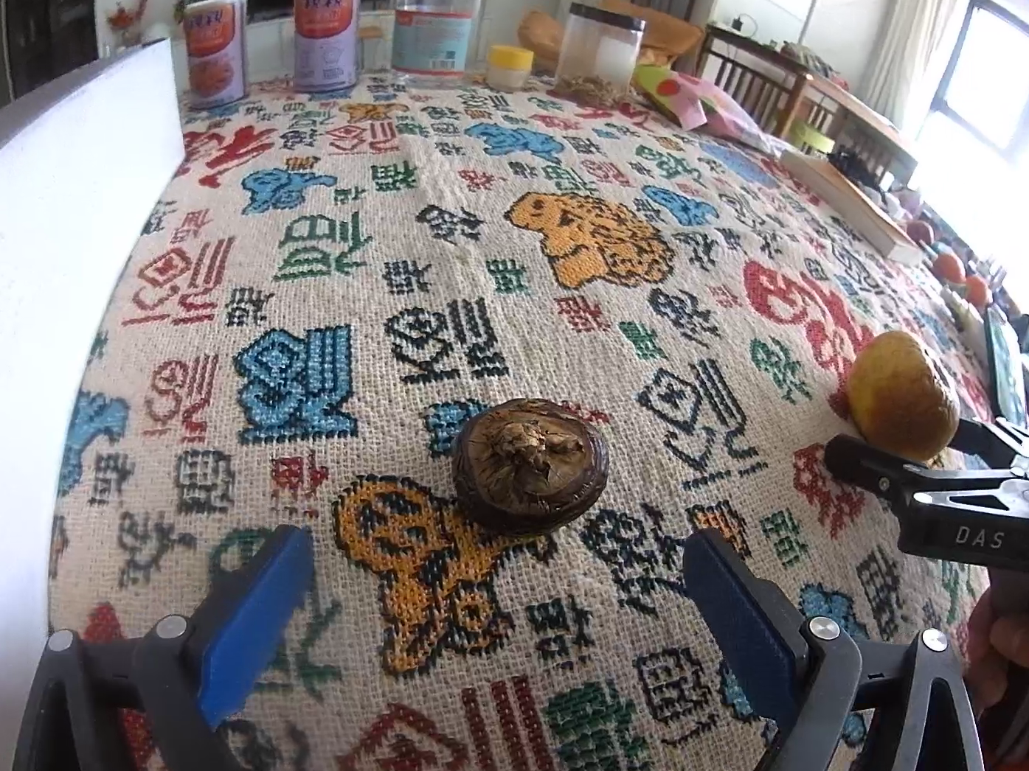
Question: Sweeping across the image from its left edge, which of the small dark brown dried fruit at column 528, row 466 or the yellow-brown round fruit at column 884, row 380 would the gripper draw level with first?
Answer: The small dark brown dried fruit

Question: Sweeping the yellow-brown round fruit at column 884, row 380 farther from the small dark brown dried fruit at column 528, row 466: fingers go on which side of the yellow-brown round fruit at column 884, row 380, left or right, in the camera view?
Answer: Left

